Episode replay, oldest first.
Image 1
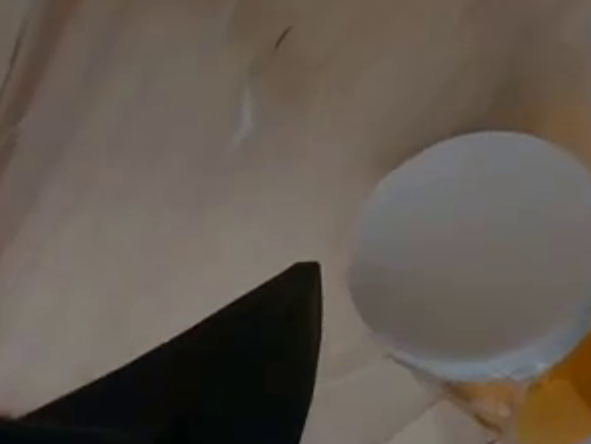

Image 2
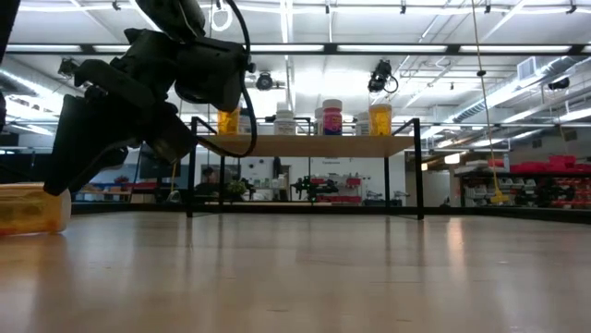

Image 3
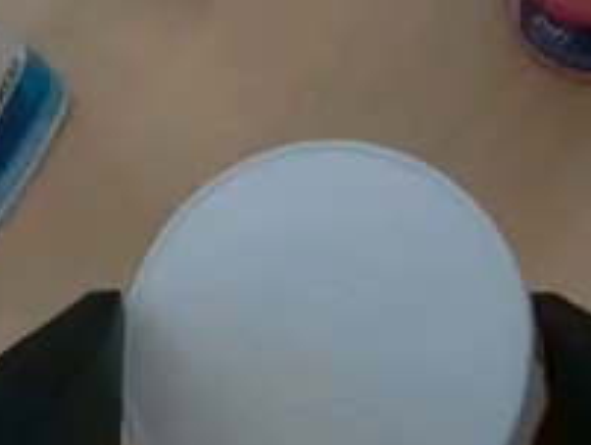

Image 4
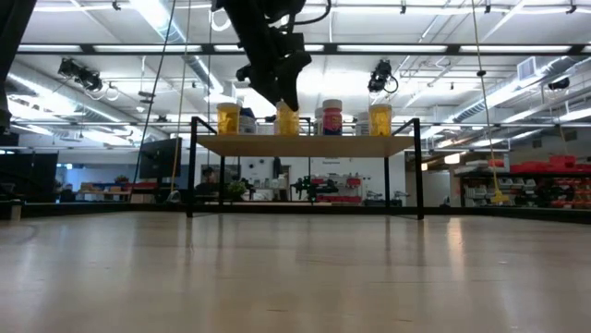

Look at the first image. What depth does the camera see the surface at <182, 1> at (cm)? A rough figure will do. About 10 cm.
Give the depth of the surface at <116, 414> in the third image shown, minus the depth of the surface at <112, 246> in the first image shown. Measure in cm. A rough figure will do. -4 cm.
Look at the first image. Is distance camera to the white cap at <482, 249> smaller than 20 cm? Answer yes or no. Yes.
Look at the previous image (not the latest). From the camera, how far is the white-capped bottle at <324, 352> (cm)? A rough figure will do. About 10 cm.
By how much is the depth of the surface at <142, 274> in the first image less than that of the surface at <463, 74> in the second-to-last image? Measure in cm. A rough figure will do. 3 cm.
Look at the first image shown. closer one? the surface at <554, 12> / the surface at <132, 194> The surface at <554, 12>.
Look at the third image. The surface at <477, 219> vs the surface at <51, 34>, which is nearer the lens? The surface at <477, 219>.
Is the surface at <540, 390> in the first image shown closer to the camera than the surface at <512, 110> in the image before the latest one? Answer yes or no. Yes.
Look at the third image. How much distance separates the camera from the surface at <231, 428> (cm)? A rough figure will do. About 10 cm.
